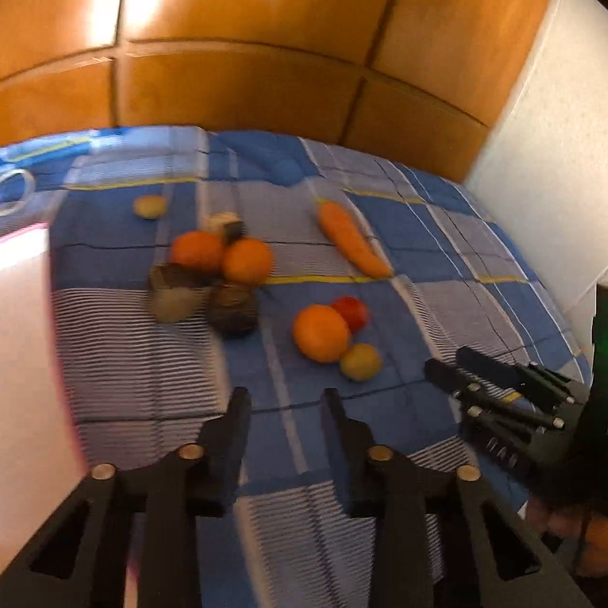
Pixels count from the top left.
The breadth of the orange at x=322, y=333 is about 4 centimetres.
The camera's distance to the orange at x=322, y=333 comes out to 20 centimetres.
